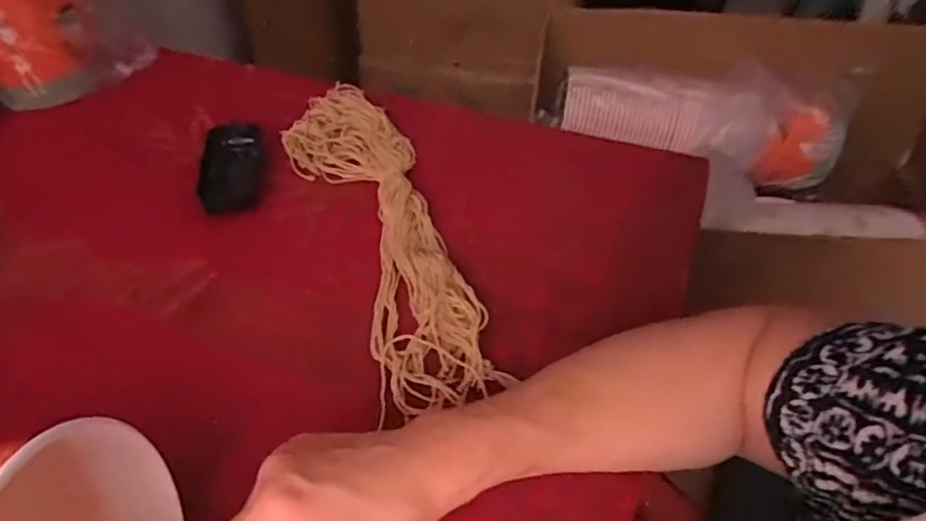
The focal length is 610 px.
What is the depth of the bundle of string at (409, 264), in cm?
50.9
